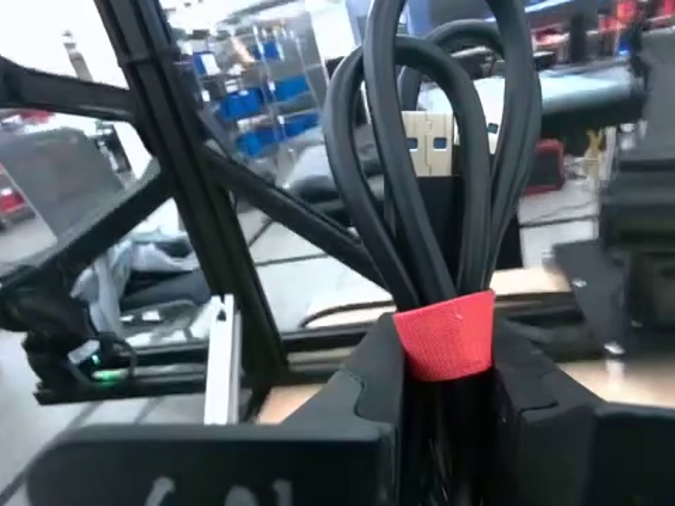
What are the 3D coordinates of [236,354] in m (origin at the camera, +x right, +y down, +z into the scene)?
(-0.087, 0.089, 0.403)

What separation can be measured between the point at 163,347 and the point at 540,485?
0.551 m

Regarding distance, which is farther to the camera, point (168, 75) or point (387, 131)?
point (168, 75)

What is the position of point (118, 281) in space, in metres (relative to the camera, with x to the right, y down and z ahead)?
(-0.709, 0.095, 1.534)

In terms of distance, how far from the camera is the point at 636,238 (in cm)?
33.0

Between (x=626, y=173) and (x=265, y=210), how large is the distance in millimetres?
283

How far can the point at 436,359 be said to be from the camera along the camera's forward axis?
78mm

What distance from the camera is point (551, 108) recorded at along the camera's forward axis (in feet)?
2.210

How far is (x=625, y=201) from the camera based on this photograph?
32.1cm

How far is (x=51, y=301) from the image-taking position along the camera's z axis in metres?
0.485

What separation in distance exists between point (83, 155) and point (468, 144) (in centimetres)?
218.8

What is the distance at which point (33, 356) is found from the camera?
19.84 inches

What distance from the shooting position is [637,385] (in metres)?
0.325

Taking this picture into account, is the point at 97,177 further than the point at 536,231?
No

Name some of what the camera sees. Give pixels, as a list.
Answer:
- red band (443,338)

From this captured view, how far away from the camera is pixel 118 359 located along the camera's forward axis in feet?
1.780

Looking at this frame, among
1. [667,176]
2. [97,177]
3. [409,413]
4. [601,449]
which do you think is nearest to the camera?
[601,449]

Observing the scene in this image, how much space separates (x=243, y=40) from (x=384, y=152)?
4.886m
